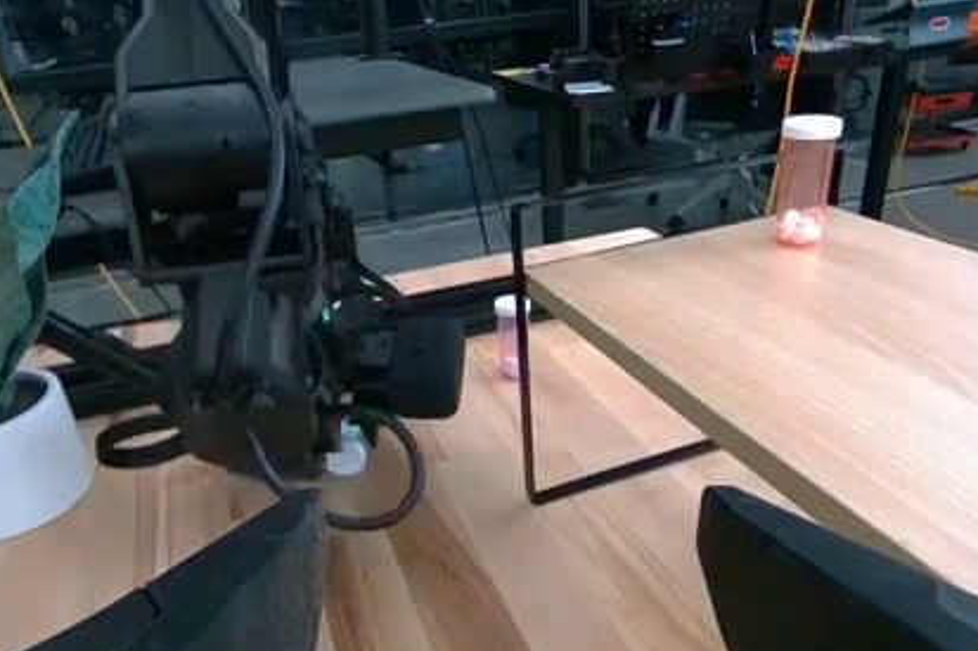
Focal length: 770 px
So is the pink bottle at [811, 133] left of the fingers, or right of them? right
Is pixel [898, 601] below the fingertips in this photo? yes
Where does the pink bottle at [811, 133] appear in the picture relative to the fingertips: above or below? above
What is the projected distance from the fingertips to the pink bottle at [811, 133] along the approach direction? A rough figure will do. approx. 12 inches
